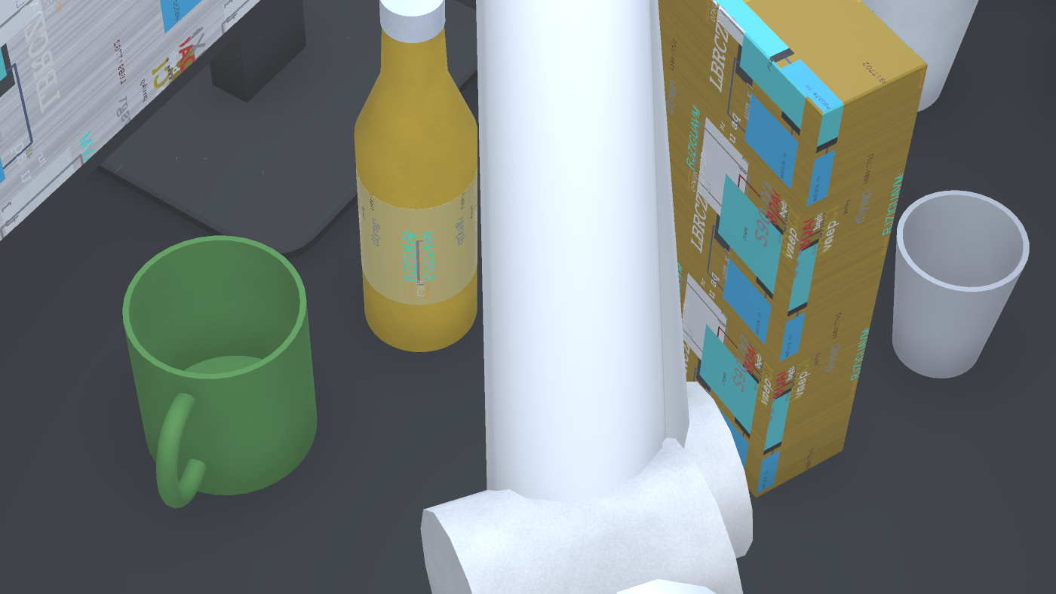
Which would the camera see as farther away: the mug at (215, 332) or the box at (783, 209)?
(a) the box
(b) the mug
(b)
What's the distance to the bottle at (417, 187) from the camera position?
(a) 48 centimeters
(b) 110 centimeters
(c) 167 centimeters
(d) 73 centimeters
(b)
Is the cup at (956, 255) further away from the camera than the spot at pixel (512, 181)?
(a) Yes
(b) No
(a)
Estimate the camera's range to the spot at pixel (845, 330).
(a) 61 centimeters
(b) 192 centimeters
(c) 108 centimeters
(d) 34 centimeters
(c)
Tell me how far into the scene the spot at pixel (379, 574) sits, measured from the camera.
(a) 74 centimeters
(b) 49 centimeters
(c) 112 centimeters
(c)
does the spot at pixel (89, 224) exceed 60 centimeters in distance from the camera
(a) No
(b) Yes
(b)
